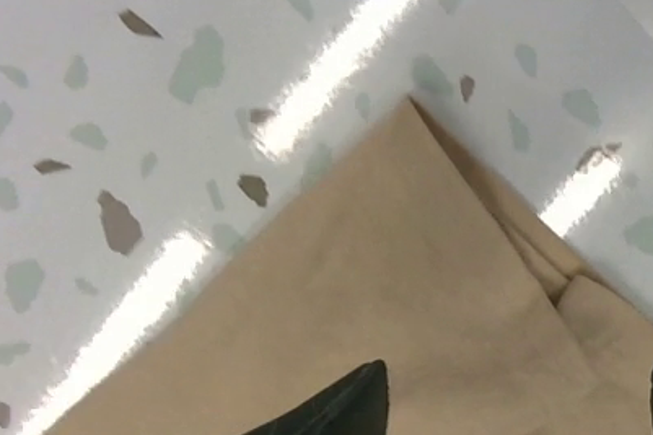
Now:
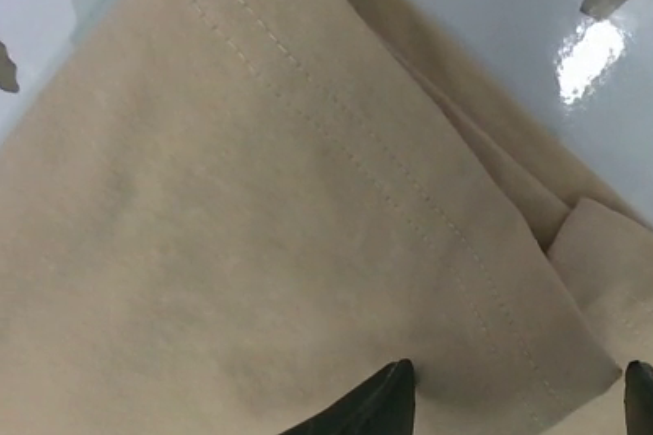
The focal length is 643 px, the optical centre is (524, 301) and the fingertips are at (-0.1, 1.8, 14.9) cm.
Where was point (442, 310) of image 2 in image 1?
[487, 340]
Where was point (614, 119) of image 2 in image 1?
[596, 230]
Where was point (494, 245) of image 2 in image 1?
[522, 301]
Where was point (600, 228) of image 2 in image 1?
[587, 294]
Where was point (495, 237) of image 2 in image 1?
[523, 296]
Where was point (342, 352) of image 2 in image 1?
[424, 368]
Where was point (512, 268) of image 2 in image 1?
[533, 315]
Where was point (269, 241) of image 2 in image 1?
[390, 295]
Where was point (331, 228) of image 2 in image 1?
[426, 290]
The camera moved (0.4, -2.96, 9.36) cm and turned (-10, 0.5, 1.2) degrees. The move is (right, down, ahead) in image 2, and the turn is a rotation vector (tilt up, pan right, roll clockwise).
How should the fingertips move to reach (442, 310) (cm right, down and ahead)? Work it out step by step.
Same point in image 1: (487, 340)
Lens distortion: small
Corrected for the turn = (487, 340) rotated by (10, -0.5, -1.2) degrees = (481, 228)
Parallax in y = 228 - 310 = -82 px
Pixels from centre = 228 - 301 = -73 px
Depth = (focal length × move down - pixels from centre × move ahead) / parallax = (643 × (-2.96) - (-73) × 9.36) / (-82) = (-1903.28 - (-683.28)) / (-82) = -1220 / (-82) = 14.9 cm
Right of the camera = (x - centre x) × depth / focal length = (442 - 524) × 14.9 / 643 = -1.9 cm
Down from the camera = (y - centre y) × depth / focal length = (310 - 301) × 14.9 / 643 = 0.2 cm
Offset = (right, down, depth) - fingertips = (-1.9, 0.2, 14.9) - (-0.1, 1.8, 14.9) = (-1.8, -1.6, 0.0) cm
Between the fingers? maybe
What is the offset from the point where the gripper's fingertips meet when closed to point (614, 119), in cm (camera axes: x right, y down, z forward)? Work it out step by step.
Same point in image 1: (596, 230)
Lens distortion: small
Corrected for the turn = (596, 230) rotated by (10, -0.5, -1.2) degrees = (590, 112)
Parallax in x = 590 - 614 = -24 px
Pixels from centre = 590 - 524 = 66 px
Depth = (focal length × move right - pixels from centre × move ahead) / parallax = (643 × 0.4 - 66 × 9.36) / (-24) = (257.2 - 617.76) / (-24) = -360.56 / (-24) = 15.0 cm
Right of the camera = (x - centre x) × depth / focal length = (614 - 524) × 15.0 / 643 = 2.1 cm
Down from the camera = (y - centre y) × depth / focal length = (119 - 301) × 15.0 / 643 = -4.2 cm
Offset = (right, down, depth) - fingertips = (2.1, -4.2, 15.0) - (-0.1, 1.8, 14.9) = (2.2, -6.0, 0.1) cm
Between the fingers? no
